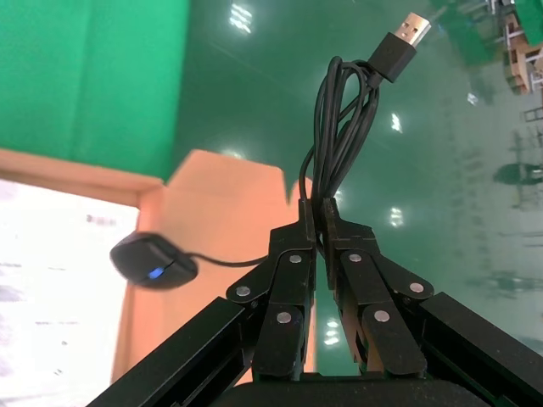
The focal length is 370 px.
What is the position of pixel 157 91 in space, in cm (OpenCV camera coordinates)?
(-14.0, -13.9, 46.8)

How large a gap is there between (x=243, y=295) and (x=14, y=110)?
14.61 inches

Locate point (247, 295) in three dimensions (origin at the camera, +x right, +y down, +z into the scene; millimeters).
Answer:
(-6, 25, 100)

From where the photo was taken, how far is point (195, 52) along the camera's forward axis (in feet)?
1.76

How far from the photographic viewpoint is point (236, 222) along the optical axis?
43.2 cm

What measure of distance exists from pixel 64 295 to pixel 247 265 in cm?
18.4

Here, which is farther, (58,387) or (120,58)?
(120,58)

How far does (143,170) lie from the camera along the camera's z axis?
0.44 meters

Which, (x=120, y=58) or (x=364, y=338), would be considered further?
(x=120, y=58)

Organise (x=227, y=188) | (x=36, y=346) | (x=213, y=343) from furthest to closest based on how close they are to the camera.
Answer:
(x=227, y=188)
(x=36, y=346)
(x=213, y=343)

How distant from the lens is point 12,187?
13.79 inches

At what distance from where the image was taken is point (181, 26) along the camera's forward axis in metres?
0.51

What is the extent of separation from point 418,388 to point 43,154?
40.7 centimetres

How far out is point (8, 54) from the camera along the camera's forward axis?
0.37 meters

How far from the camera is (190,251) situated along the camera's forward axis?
0.39m

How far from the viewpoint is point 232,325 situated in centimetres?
9.1

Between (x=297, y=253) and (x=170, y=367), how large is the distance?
5.5 cm

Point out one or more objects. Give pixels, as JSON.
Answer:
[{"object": "silver USB plug", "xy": [404, 34]}]
